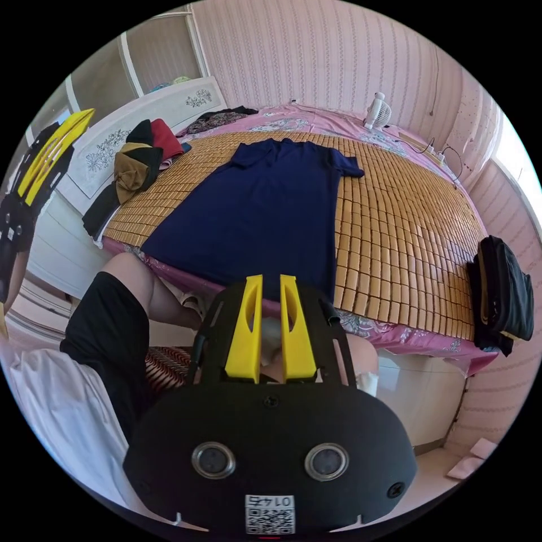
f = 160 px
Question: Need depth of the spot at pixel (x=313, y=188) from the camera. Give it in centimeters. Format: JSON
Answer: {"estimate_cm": 36.4}

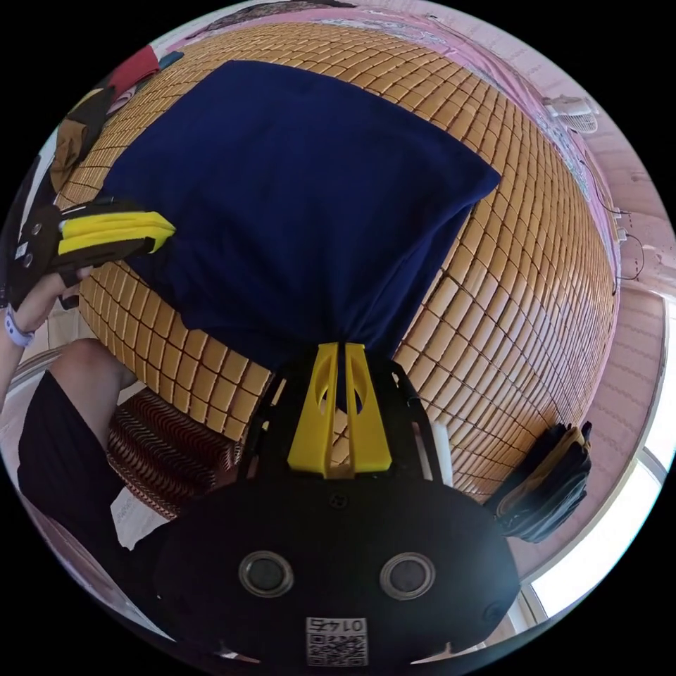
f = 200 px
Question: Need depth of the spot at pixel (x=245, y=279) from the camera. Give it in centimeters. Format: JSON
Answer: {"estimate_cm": 13.7}

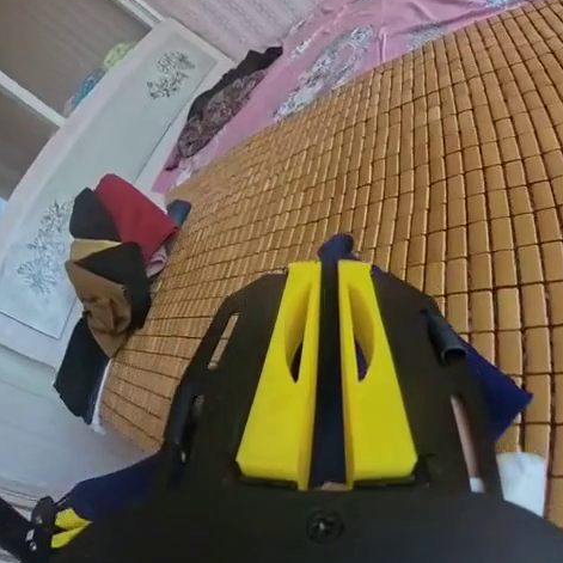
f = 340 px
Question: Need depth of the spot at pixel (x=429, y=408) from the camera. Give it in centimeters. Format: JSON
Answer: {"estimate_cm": 6.6}

